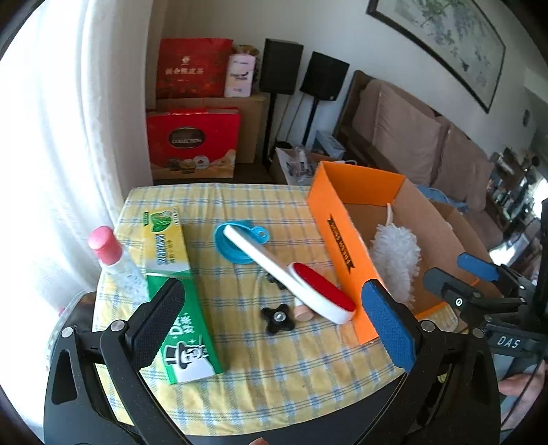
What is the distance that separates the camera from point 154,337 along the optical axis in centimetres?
6.7

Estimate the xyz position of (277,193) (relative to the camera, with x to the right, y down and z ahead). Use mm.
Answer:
(11, -56, 421)

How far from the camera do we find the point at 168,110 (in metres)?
0.520

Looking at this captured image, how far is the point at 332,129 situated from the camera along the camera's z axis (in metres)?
1.136

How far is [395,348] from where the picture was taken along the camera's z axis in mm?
64

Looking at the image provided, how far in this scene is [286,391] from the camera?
0.581 feet

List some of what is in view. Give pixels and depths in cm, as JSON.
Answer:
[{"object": "blue funnel", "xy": [227, 249], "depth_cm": 29.2}, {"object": "white fluffy duster", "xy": [396, 260], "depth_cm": 26.2}, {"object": "yellow checked cloth", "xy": [274, 376], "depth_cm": 18.9}, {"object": "green toothpaste box", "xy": [195, 320], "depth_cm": 18.3}, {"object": "black knob", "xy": [278, 318], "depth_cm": 22.9}, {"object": "small beige cylinder", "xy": [303, 312], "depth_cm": 23.3}]

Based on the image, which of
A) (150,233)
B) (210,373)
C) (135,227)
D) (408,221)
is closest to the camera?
(210,373)

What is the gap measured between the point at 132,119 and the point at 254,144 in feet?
1.553

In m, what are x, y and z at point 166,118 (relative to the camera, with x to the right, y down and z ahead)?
(-0.305, -0.294, 0.503)

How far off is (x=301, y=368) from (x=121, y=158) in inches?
21.08

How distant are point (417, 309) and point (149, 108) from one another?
85.2cm

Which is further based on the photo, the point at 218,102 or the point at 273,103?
the point at 273,103

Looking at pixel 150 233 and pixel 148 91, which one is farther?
pixel 148 91

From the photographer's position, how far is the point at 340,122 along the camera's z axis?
1.051 metres

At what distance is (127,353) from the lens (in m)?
0.050

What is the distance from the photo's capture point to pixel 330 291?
0.802ft

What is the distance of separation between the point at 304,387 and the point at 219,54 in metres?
0.783
